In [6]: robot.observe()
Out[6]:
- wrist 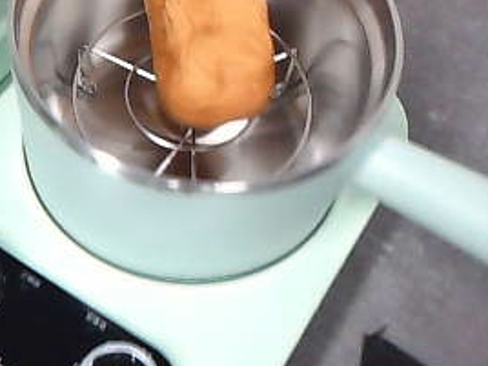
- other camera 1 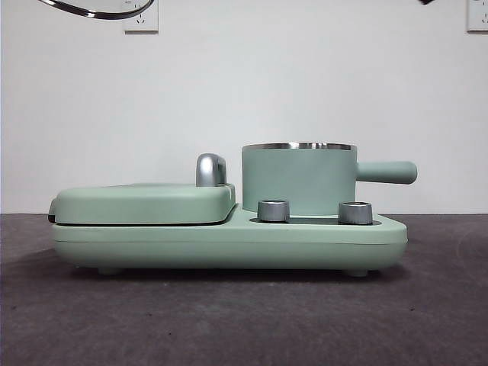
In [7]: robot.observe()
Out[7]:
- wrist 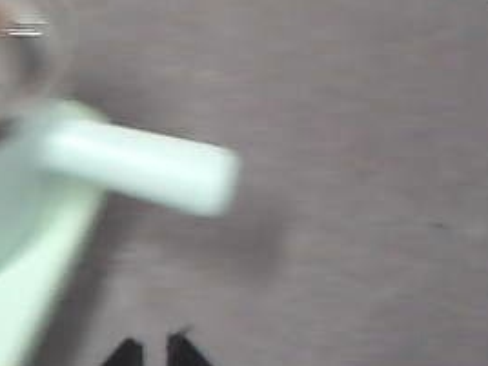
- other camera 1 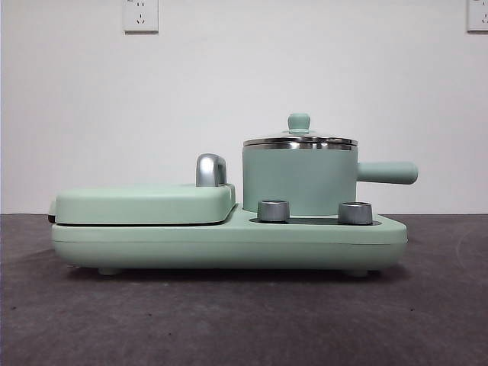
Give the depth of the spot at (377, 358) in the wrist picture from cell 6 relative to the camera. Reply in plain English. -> The z-distance from the camera to the spot at (377, 358) in the wrist picture from cell 6 is 118 millimeters.
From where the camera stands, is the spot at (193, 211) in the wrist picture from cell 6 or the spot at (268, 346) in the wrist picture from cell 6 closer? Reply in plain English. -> Out of the spot at (193, 211) in the wrist picture from cell 6 and the spot at (268, 346) in the wrist picture from cell 6, closest to the camera is the spot at (193, 211) in the wrist picture from cell 6.
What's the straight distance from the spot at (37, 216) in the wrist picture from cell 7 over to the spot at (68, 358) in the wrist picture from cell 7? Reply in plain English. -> A string stretched from the spot at (37, 216) in the wrist picture from cell 7 to the spot at (68, 358) in the wrist picture from cell 7 would measure 77 millimeters.
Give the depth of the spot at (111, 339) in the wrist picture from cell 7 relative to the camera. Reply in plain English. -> The photo places the spot at (111, 339) in the wrist picture from cell 7 at a depth of 419 millimeters.
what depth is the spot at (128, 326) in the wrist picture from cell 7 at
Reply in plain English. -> The estimated depth of the spot at (128, 326) in the wrist picture from cell 7 from the camera is 426 millimeters.
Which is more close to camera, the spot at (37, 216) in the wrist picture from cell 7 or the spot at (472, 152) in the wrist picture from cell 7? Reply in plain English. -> When the spot at (37, 216) in the wrist picture from cell 7 and the spot at (472, 152) in the wrist picture from cell 7 are compared by distance to the camera, the closer is the spot at (37, 216) in the wrist picture from cell 7.
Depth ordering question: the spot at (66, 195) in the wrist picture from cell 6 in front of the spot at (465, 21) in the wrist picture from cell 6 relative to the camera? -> Yes.
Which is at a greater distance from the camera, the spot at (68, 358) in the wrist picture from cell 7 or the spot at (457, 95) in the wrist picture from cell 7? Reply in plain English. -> Given the spot at (68, 358) in the wrist picture from cell 7 and the spot at (457, 95) in the wrist picture from cell 7, the farther one from the lens is the spot at (457, 95) in the wrist picture from cell 7.
